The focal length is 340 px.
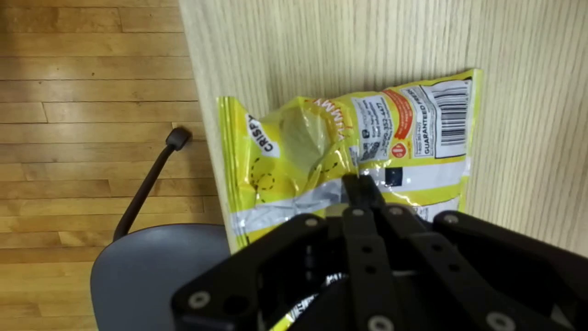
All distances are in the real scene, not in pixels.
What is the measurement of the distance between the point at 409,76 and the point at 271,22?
0.283 ft

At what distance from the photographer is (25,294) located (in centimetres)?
114.6

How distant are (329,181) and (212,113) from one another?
0.288 feet

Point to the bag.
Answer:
(294, 137)

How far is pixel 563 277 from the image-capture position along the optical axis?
0.090m

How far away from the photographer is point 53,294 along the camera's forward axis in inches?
45.34

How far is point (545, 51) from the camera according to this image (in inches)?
7.77

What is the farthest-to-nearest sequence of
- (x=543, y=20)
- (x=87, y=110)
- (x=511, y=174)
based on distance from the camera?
1. (x=87, y=110)
2. (x=511, y=174)
3. (x=543, y=20)

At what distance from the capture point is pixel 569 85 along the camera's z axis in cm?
20.6

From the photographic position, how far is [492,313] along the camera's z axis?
72 mm

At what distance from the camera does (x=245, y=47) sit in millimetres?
190

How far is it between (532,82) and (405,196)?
109 millimetres

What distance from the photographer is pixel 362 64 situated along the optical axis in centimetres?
19.6

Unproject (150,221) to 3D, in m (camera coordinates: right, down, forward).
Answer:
(-0.459, 0.189, 1.052)

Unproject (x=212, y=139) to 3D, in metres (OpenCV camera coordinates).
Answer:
(-0.053, -0.014, 0.210)

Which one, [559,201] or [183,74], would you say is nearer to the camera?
[559,201]

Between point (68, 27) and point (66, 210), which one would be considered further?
point (66, 210)

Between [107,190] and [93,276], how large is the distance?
50.1 cm
